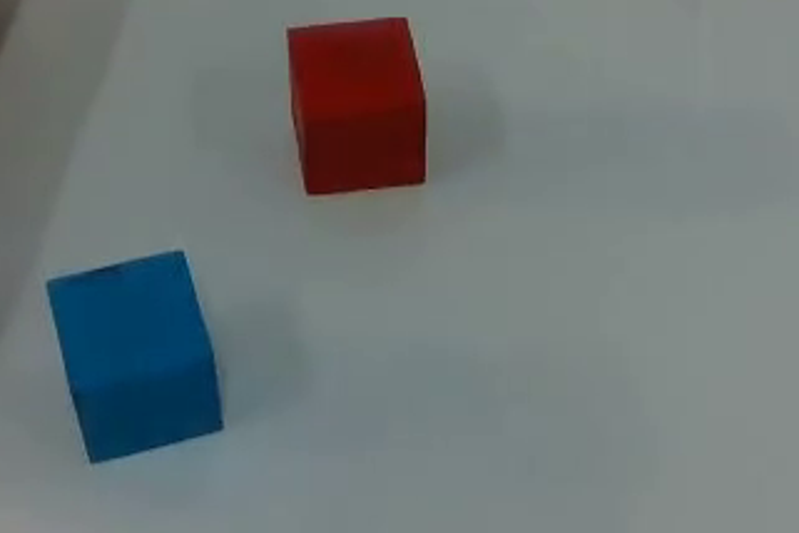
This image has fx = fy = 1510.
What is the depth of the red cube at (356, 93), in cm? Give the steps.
Real span ≈ 6.6 cm
Endpoints: (350, 22), (366, 188)
Span in pixels = √((366 - 350)² + (188 - 22)²) = 167 px
Distance from the camera = focal length · real span / span in pixels = 1510 · 6.6 / 167 = 59.7 cm
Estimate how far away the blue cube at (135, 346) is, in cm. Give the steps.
Real span ≈ 6.7 cm
Endpoints: (116, 264), (158, 446)
Span in pixels = √((158 - 116)² + (446 - 264)²) = 187 px
Distance from the camera = focal length · real span / span in pixels = 1510 · 6.7 / 187 = 54.1 cm
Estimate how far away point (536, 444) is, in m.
0.55
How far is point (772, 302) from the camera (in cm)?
59.0
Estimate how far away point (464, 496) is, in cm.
53.8
